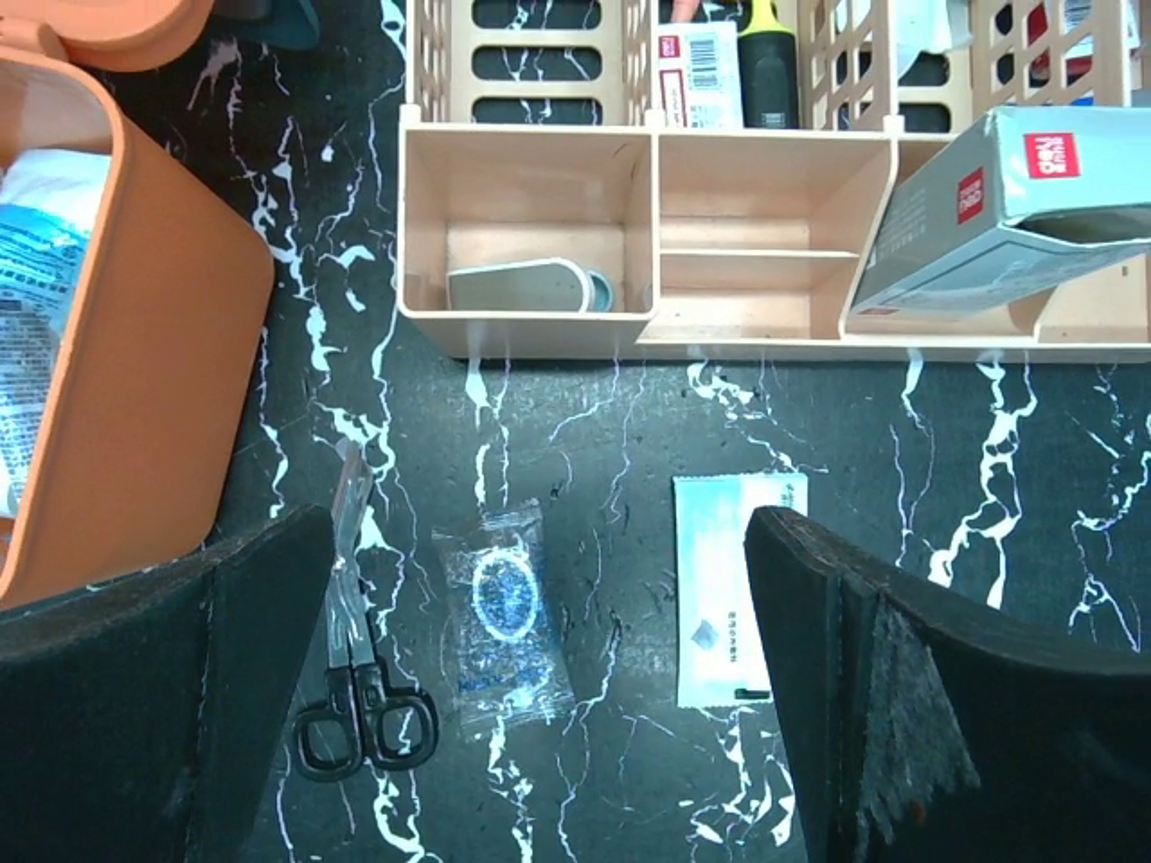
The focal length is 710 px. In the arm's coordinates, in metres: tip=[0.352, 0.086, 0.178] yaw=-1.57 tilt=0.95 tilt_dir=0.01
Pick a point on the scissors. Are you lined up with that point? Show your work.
Scissors: pixel (362, 696)
Spot straight below the gripper: (554, 502)
Error right in the image ≈ -0.082 m
Error up in the image ≈ -0.083 m
Image right, in the arm's axes = (cos(yaw), sin(yaw)) = (cos(-1.57), sin(-1.57)) = (0.001, -1.000)
Image up, in the arm's axes = (-sin(yaw), cos(yaw)) = (1.000, 0.001)
Move = error right × image right + error up × image up = -0.082 × (0.001, -1.000) + (-0.083) × (1.000, 0.001) = (-0.083, 0.082) m
New position = tip + move = (0.352, 0.086) + (-0.083, 0.082) = (0.269, 0.168) m
Length of the move = √((-0.083)² + 0.082²) = 0.117 m
Lined up (within 0.02 m)? 0.117 ≥ 0.02, so no
